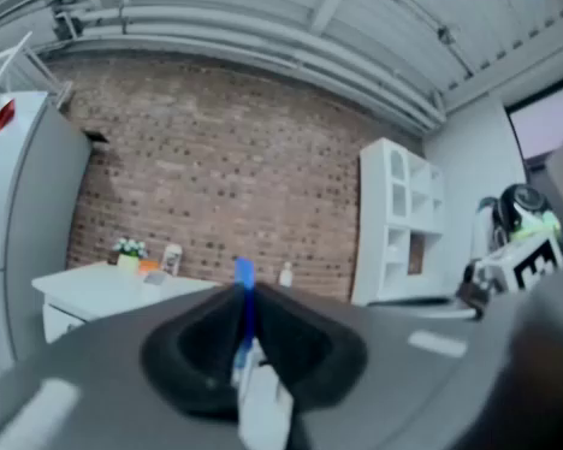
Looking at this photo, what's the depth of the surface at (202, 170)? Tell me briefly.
Somewhere near 106.7 centimetres.
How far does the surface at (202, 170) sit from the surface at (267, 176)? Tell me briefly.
It comes to 45.1 centimetres.
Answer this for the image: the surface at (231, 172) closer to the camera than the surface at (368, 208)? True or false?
True
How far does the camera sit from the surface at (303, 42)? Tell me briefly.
I'd estimate 99.1 centimetres.
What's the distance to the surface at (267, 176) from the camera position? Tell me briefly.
The camera is 123.4 centimetres from the surface at (267, 176).
